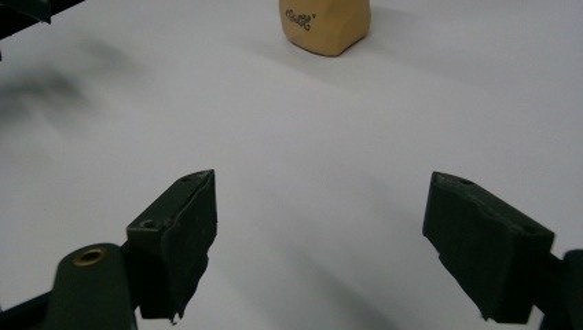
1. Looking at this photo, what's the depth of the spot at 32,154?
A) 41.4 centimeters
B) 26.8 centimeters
B) 26.8 centimeters
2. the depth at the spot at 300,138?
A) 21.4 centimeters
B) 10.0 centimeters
A) 21.4 centimeters
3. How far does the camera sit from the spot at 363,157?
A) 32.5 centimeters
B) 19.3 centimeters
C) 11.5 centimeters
B) 19.3 centimeters
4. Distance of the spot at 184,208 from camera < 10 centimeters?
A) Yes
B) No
A) Yes
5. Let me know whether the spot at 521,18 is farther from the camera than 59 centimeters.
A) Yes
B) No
B) No
